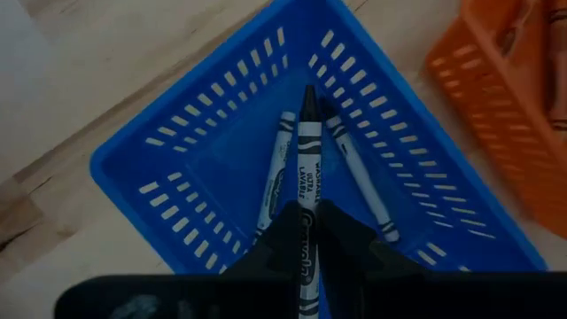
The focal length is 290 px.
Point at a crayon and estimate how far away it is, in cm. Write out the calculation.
Pixel: (337, 128)
Edge pixels: (321, 98), (395, 242)
Span in the image = √((395 - 321)² + (242 - 98)²) = 162 px
Physical span ≈ 9.2 cm
Depth = focal length · physical span / span in the image = 290 · 9.2 / 162 = 16.5 cm
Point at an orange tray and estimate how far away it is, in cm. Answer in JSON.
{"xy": [485, 66], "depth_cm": 11.7}
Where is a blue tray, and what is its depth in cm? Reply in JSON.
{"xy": [180, 167], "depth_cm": 15.9}
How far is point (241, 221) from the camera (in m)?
0.17
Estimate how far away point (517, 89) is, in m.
0.11
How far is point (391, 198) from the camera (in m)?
0.17
